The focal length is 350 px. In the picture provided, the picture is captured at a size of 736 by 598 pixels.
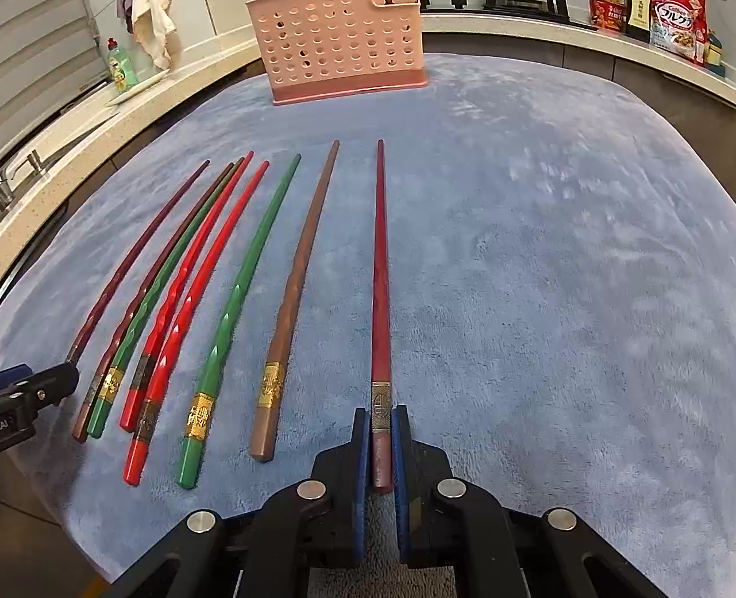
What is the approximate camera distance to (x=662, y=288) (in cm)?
13.9

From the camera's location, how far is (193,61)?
0.731 meters

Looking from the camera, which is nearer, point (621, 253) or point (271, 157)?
point (621, 253)

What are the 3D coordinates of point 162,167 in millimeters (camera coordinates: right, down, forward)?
(-223, -149, 324)

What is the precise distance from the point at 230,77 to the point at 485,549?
2.728 ft

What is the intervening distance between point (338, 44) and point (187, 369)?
0.359 m

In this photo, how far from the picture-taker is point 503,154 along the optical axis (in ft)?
0.757

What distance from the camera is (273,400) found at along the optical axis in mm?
130

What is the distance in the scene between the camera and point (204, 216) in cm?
23.1

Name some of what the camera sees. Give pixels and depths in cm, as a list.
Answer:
- dark red chopstick (380, 290): 16.2 cm
- holder (336, 43): 31.6 cm
- brown chopstick (299, 290): 16.9 cm

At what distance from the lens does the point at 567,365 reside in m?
0.124

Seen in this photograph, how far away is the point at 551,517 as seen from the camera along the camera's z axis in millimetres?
56

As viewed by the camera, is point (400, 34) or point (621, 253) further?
point (400, 34)

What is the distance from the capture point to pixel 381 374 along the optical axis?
0.442ft

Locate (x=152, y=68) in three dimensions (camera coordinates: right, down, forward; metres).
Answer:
(-0.645, -0.708, 0.752)

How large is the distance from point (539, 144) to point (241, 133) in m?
0.288

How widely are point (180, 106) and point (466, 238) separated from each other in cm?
60.4

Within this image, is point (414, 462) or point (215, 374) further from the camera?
point (215, 374)
